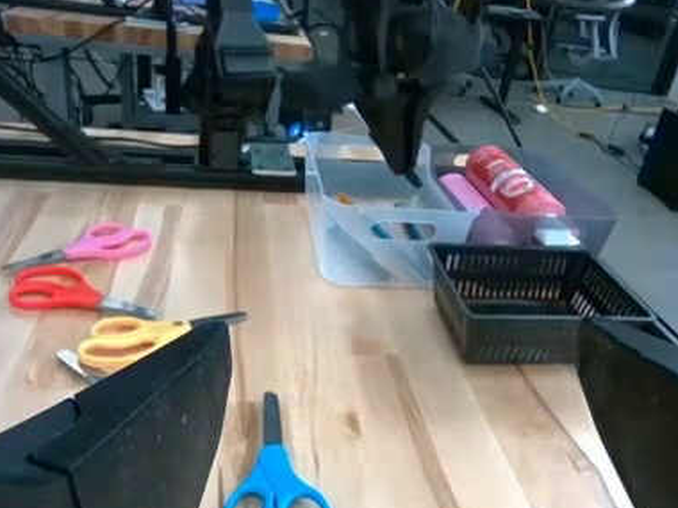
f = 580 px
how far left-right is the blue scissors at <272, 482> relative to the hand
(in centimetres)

6.1cm to the left, roughly.

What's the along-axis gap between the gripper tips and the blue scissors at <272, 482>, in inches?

About 6.2in along the axis.

